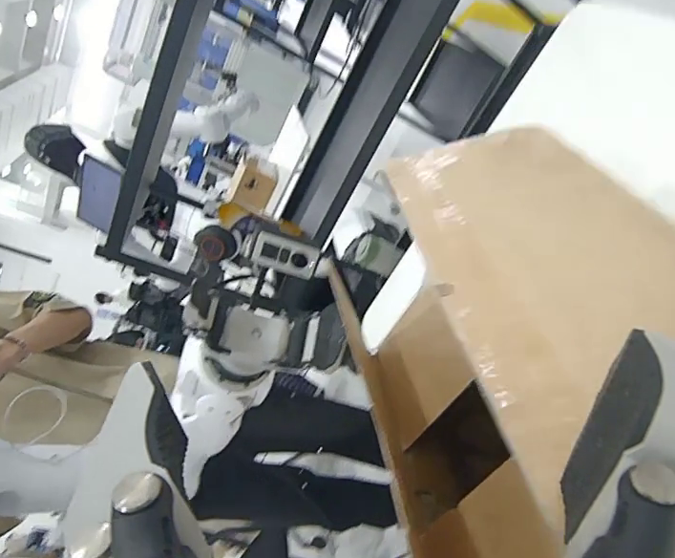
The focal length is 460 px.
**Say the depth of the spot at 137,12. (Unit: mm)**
That's 3830 mm.

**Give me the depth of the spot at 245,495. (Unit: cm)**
The camera is 92.9 cm from the spot at 245,495.

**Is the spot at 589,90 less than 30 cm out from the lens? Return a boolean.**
False

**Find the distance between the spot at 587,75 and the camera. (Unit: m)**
Depth: 0.515 m.

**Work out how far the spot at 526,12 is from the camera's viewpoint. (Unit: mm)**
About 1008 mm from the camera.

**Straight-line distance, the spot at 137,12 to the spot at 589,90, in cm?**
That's roughly 418.9 cm.

